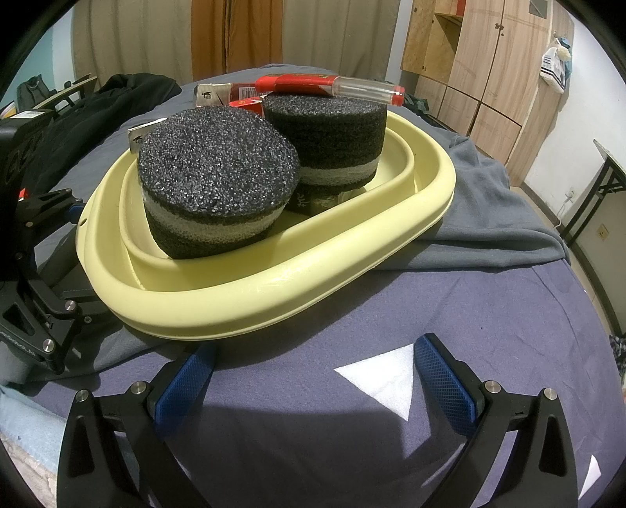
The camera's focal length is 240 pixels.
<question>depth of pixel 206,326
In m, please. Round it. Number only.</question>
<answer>0.07</answer>
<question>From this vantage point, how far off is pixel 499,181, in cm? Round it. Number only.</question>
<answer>19</answer>
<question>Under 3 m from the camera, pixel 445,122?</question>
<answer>yes</answer>
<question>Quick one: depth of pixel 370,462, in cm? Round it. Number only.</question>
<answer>7</answer>
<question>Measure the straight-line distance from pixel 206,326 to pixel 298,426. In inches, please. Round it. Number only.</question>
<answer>2</answer>
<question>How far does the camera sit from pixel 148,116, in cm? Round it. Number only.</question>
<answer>31</answer>
